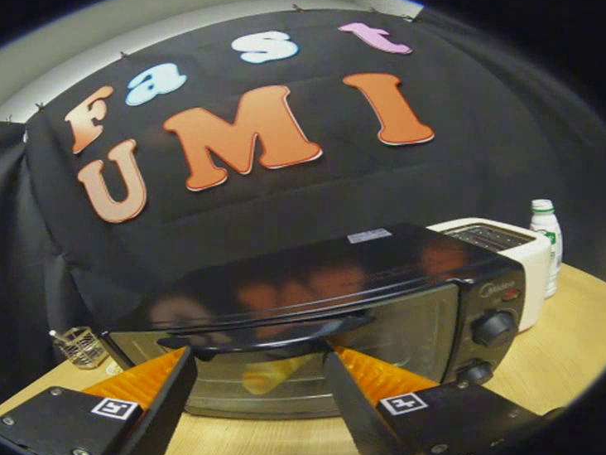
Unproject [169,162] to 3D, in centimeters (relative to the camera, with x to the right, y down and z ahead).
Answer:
(-35.6, -21.5, 64.5)

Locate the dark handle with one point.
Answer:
[263, 336]

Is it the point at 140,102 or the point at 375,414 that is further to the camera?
the point at 140,102

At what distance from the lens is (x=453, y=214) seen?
2.123 feet

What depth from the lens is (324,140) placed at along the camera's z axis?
0.626 m

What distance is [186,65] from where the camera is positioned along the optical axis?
1.905 feet

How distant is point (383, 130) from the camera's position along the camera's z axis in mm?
616

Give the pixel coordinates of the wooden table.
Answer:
(259,453)

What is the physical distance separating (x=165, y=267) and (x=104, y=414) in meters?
0.753

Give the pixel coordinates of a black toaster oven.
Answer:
[350, 279]

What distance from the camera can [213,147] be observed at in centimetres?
63.2

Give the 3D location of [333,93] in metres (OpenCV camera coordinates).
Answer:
(0.093, -0.395, 0.601)

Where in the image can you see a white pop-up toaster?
(503,239)

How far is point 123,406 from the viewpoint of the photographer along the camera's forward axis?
0.054 metres

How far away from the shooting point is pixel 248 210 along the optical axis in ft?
2.191

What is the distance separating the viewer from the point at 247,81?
0.591m

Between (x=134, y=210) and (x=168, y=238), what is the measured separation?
0.153 m

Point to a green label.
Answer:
(546, 246)

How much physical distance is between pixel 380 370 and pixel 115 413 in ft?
0.376

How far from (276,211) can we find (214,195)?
0.555ft

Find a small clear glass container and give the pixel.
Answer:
(82, 346)
